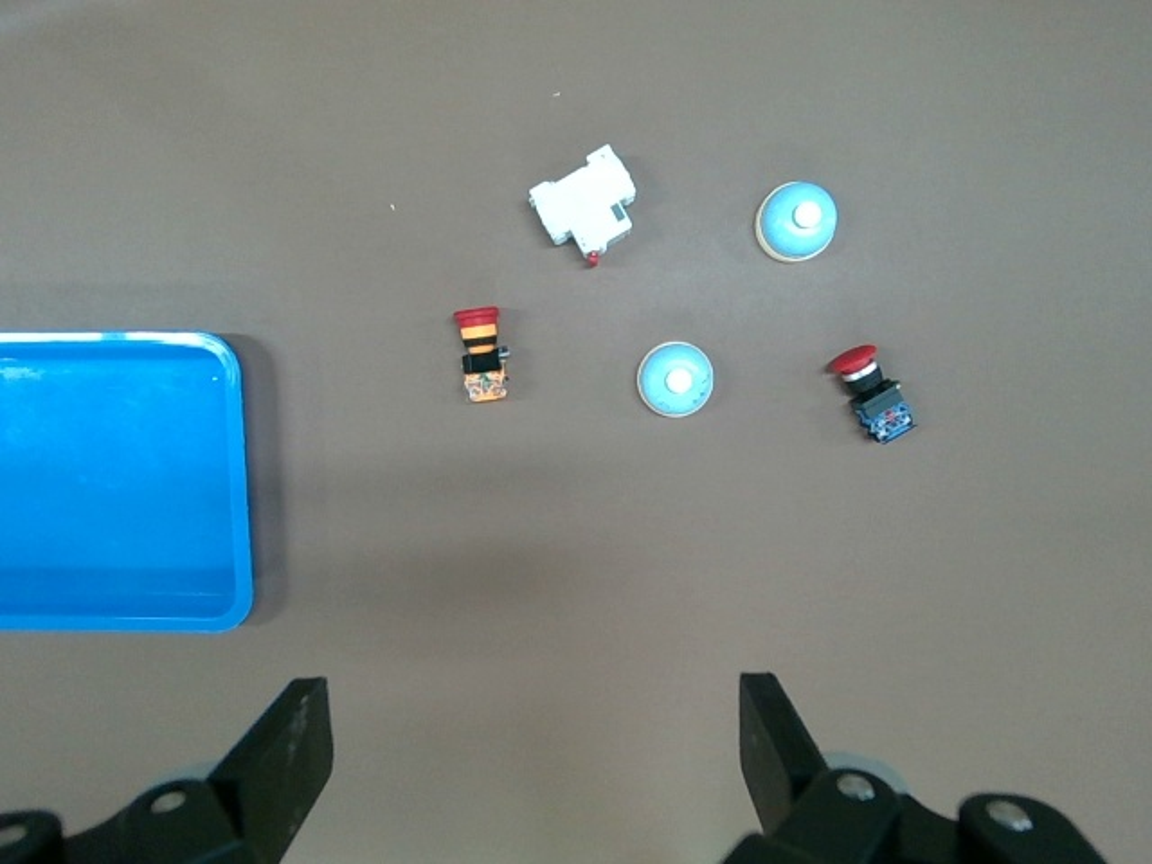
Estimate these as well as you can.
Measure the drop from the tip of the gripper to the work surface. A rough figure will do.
To bring its tips level with the work surface, the hand must descend 447 mm.
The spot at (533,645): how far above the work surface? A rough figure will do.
Measured up from the work surface, the spot at (533,645) is at 0 mm.
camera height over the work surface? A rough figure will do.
The camera is 603 mm above the work surface.
